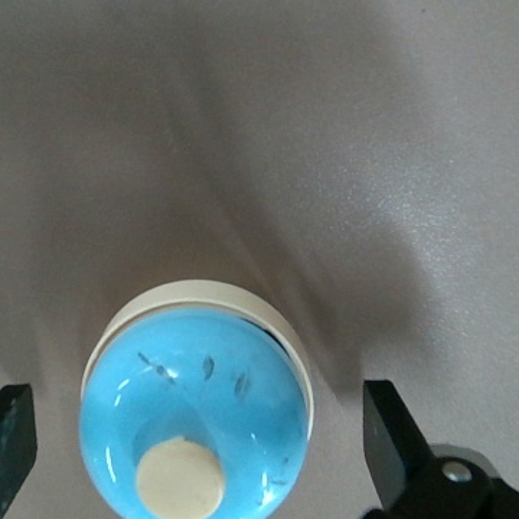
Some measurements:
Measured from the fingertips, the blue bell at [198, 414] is 43mm away.
